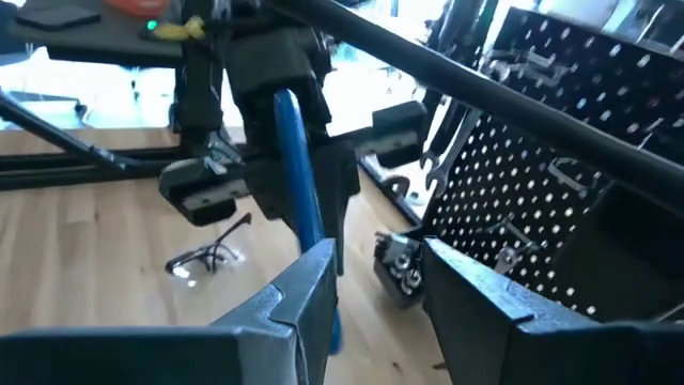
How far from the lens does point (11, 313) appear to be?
40.5 cm

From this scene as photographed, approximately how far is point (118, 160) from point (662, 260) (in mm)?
725

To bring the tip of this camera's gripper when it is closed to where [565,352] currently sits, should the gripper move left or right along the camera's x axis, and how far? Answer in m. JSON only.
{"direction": "right", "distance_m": 0.019}

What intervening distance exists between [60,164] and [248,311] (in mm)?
723

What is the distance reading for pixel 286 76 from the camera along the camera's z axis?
0.19 meters

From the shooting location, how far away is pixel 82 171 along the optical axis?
59.6cm

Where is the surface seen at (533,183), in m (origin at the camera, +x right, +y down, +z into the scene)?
(0.218, -0.013, 0.402)

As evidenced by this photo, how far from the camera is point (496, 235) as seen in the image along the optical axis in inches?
17.94

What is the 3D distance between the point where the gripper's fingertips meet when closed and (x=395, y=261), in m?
0.39

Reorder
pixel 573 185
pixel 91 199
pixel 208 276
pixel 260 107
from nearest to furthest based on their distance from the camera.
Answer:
pixel 260 107 < pixel 573 185 < pixel 208 276 < pixel 91 199

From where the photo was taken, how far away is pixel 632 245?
0.828 ft

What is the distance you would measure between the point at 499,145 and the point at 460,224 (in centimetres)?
13.1

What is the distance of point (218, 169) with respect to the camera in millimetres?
237

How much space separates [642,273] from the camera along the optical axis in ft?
0.82

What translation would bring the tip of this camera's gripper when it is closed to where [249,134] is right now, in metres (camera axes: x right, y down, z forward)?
(-0.072, -0.057, 0.112)

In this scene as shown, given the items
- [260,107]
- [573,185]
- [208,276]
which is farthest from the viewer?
[208,276]

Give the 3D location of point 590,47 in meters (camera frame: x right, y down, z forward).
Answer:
(0.231, -0.139, 0.325)

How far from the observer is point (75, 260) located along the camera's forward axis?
0.48 meters

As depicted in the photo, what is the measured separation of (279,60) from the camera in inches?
7.63

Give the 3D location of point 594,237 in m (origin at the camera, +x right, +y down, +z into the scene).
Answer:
(0.196, 0.035, 0.272)

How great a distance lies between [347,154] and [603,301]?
0.24 meters

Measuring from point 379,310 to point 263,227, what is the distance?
246 mm

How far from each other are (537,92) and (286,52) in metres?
0.30

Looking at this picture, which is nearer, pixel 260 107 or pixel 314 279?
pixel 314 279

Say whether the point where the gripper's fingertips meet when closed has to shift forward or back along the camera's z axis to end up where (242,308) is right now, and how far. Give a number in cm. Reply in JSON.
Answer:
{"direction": "back", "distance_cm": 4.5}

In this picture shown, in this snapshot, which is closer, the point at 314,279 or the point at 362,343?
the point at 314,279

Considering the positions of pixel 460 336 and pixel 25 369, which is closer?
pixel 25 369
